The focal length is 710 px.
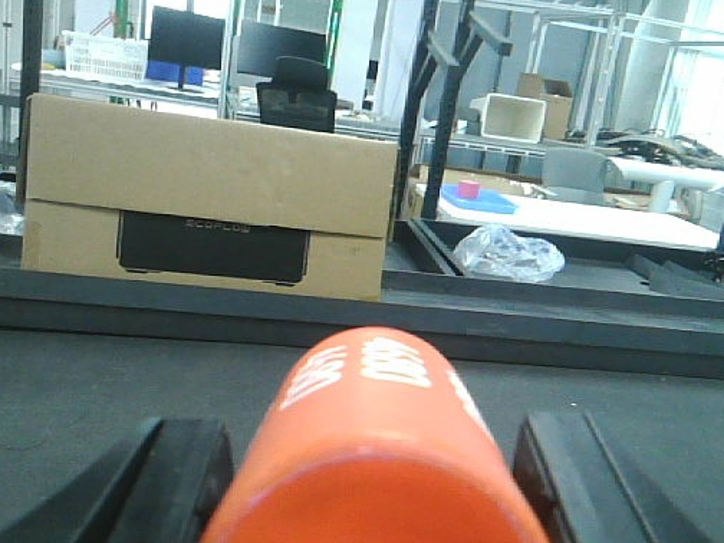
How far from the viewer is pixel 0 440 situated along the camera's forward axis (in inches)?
26.43

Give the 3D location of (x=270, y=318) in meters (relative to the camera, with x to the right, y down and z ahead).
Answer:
(-0.120, 0.061, 0.936)

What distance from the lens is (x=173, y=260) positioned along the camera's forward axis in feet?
3.002

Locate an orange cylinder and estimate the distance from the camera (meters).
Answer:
(371, 490), 0.088 meters

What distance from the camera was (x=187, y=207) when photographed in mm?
899

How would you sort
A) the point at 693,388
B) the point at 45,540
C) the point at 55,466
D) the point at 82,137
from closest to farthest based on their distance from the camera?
the point at 45,540, the point at 55,466, the point at 82,137, the point at 693,388

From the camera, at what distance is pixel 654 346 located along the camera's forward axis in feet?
3.404

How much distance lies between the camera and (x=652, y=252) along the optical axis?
203.3 cm

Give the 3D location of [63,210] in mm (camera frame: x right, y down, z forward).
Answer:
(-365, -75, 877)

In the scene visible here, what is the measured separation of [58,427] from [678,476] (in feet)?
2.143

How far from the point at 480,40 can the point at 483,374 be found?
887mm

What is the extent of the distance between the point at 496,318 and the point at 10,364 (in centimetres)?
60.9

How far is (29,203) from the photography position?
0.870 m

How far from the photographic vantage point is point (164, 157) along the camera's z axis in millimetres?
882

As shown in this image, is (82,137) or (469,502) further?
(82,137)

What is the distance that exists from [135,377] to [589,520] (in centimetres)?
79.8

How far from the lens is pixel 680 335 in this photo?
3.401 feet

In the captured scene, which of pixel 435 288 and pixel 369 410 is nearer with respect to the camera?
pixel 369 410
